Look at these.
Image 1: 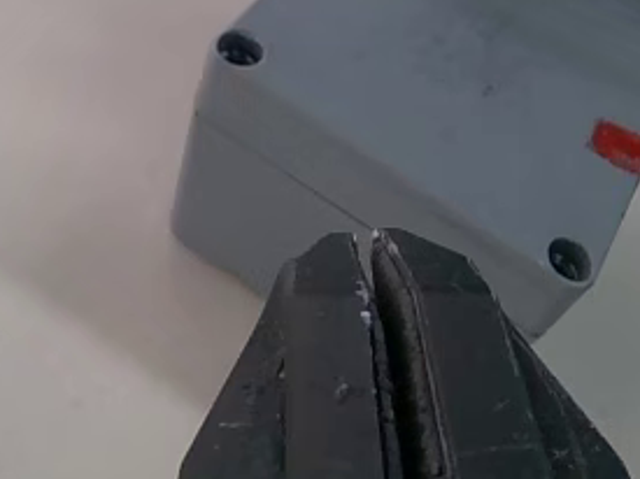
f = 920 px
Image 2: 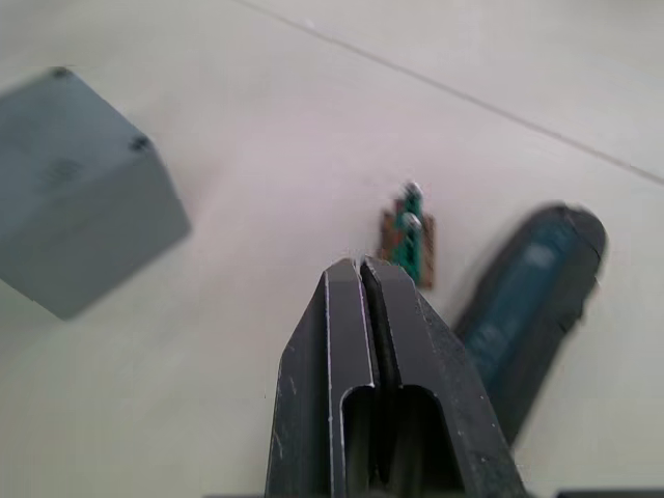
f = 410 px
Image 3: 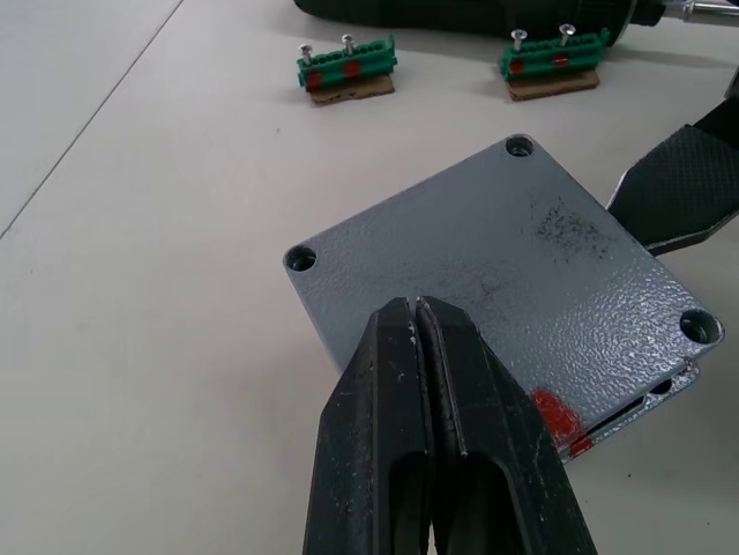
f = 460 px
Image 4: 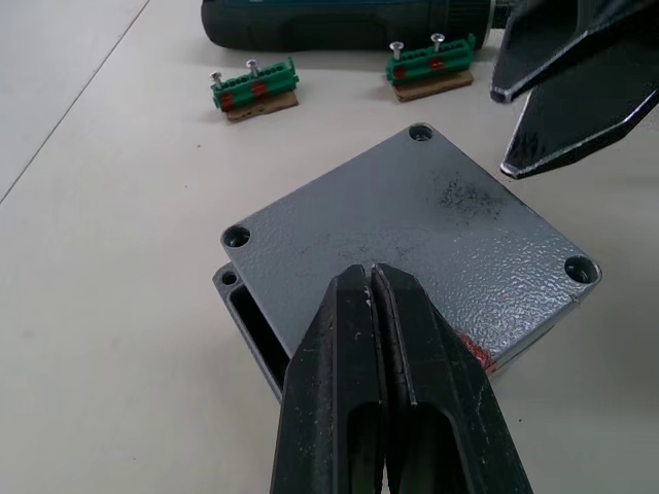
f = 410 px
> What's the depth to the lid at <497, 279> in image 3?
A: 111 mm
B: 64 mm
A
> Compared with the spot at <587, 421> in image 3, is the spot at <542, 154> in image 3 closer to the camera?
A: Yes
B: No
B
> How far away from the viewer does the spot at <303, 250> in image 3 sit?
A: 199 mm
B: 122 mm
B
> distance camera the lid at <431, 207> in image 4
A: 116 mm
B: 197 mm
A
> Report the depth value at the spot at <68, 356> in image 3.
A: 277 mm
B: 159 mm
B
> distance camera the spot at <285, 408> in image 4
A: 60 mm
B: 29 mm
A
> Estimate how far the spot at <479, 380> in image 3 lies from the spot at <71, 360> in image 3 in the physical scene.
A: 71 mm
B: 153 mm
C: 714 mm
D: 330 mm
B
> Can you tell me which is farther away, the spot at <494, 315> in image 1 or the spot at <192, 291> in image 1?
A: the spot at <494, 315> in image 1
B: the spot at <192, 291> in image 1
B
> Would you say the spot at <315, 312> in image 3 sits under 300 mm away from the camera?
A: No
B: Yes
B
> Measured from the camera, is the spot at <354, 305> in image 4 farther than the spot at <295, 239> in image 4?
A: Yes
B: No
B
